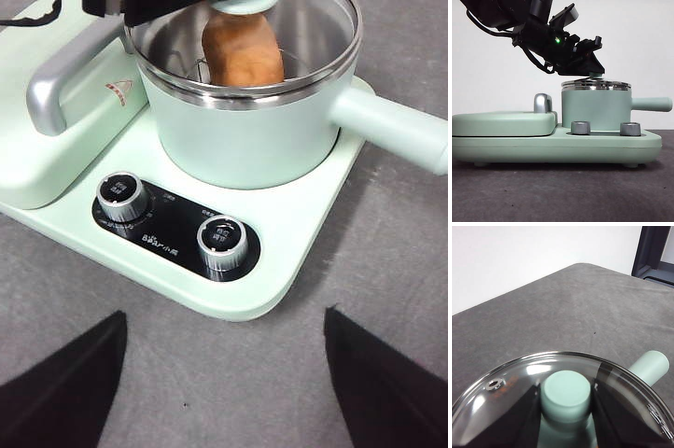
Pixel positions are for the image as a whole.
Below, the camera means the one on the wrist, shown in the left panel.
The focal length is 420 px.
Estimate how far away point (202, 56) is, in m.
0.357
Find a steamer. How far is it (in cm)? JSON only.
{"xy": [244, 140], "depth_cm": 27.8}
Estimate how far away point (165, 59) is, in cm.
33.1
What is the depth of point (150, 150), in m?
0.352
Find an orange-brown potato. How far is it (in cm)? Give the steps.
Pixel: (242, 51)
Opposite edges: (204, 49), (278, 49)
Size in the image = 278 − 204 = 74 px
True size ≈ 5.5 cm
Distance from the camera = focal length × true size ÷ size in the image = 420 × 5.5 ÷ 74 = 31.2 cm
